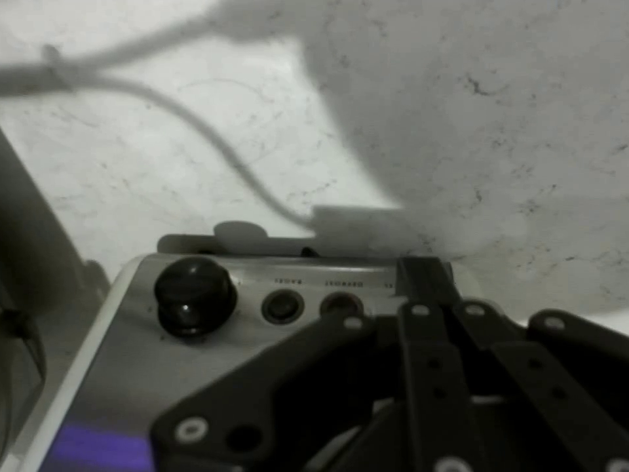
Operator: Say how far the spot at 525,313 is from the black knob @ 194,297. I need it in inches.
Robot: 6.7 in
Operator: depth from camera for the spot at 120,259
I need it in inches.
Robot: 10.0 in
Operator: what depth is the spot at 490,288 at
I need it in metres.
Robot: 0.235 m
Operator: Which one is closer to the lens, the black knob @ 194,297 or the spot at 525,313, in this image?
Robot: the black knob @ 194,297
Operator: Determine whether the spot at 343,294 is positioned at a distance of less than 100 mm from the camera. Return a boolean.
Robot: false
